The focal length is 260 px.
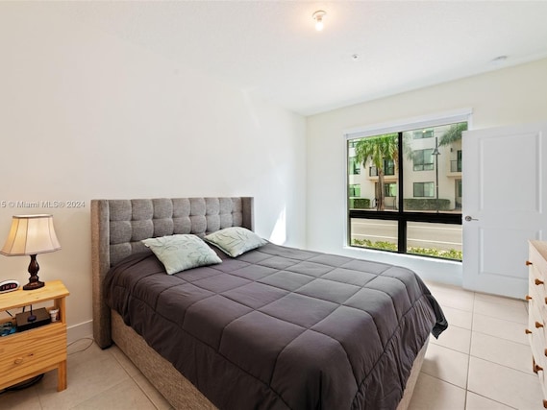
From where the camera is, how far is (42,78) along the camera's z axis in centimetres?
206

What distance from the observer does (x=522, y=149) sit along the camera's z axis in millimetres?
2998

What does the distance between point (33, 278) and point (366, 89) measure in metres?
4.14

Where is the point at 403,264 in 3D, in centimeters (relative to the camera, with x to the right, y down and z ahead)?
(193, 89, 398)

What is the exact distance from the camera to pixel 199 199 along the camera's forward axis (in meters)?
3.00

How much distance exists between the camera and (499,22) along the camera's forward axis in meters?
2.33

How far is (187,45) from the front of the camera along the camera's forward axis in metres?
2.59

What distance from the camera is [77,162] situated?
2.23m

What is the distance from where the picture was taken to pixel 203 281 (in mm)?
1884

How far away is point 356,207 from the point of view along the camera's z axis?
14.9 feet

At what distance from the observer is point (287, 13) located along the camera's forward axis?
2159mm

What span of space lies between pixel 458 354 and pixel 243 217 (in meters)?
2.54

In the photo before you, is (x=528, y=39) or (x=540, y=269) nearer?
(x=540, y=269)

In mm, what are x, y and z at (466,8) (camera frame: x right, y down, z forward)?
(1541, -1574, 2139)

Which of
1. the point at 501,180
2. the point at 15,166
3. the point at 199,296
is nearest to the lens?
the point at 199,296

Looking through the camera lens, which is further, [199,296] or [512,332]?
[512,332]

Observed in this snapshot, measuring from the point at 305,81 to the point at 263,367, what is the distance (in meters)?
3.30

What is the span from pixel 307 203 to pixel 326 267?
9.44 feet

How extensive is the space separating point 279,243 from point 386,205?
6.00ft

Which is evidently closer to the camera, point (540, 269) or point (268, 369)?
point (268, 369)

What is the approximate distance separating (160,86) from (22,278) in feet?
6.90

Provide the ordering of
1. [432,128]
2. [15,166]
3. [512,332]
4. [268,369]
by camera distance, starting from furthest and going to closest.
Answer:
[432,128]
[512,332]
[15,166]
[268,369]

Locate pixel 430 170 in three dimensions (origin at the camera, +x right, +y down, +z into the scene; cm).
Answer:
(226, -50, 386)
